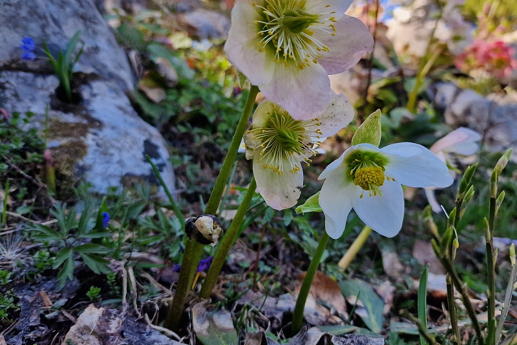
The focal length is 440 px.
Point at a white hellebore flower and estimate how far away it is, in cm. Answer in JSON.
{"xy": [298, 21], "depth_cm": 17.7}
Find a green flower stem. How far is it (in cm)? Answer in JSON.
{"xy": [209, 209], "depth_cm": 18.4}
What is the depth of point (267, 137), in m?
0.188
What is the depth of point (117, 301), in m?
0.206
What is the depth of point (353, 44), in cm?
18.0
